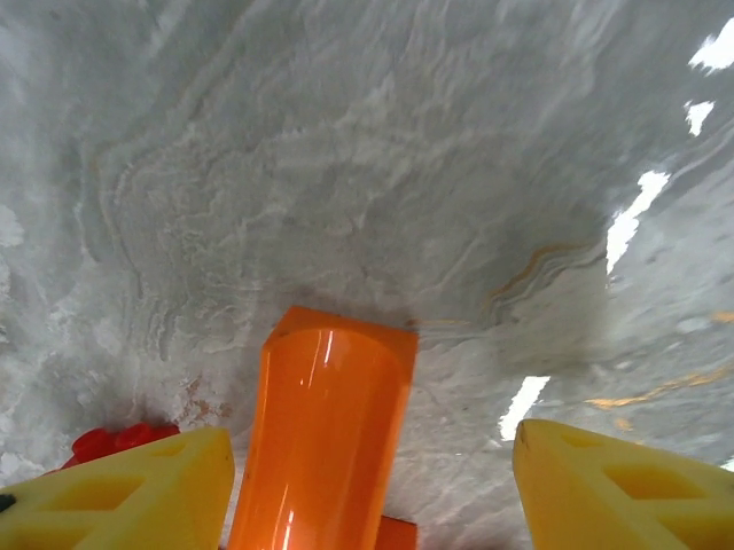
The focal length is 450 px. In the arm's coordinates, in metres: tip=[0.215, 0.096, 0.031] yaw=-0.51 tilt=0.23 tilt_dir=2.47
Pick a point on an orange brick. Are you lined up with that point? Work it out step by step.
Orange brick: pixel (327, 424)
Where the gripper would land: (374, 442)
Error right in the picture ≈ -0.011 m
Error up in the picture ≈ 0.003 m
Picture right, in the arm's axes = (cos(yaw), sin(yaw)) = (cos(-0.51), sin(-0.51)) = (0.873, -0.488)
Picture up, in the arm's axes = (-sin(yaw), cos(yaw)) = (0.488, 0.873)
Move = error right × picture right + error up × picture up = -0.011 × (0.873, -0.488) + 0.003 × (0.488, 0.873) = (-0.008, 0.008) m
New position = tip + move = (0.215, 0.096) + (-0.008, 0.008) = (0.207, 0.104) m
Length of the move = √((-0.008)² + 0.008²) = 0.011 m
Lined up (within 0.02 m)? 0.011 < 0.02, so yes
